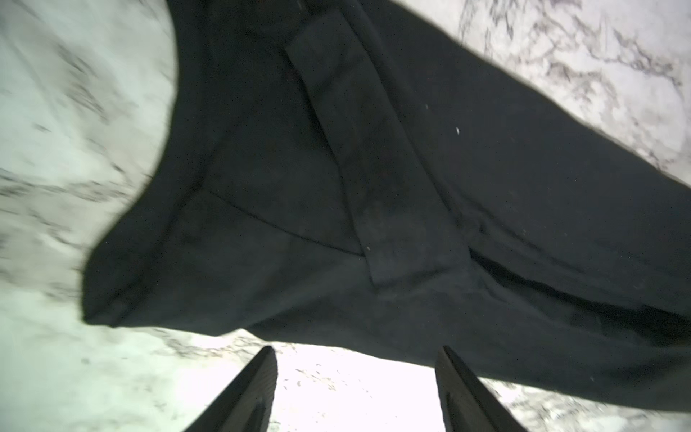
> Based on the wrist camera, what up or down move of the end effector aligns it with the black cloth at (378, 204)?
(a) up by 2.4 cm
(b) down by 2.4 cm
(a)
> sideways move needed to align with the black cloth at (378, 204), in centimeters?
Right by 1.7 cm.
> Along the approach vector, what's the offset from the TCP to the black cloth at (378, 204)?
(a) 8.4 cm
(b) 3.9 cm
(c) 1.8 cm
(a)
